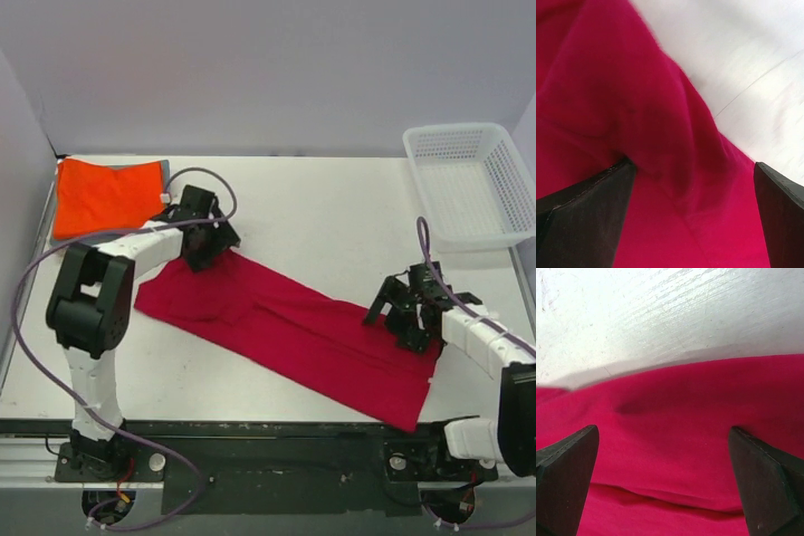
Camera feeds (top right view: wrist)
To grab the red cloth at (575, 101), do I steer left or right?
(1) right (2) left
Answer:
(2) left
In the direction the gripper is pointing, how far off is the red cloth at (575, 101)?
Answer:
0.7 centimeters
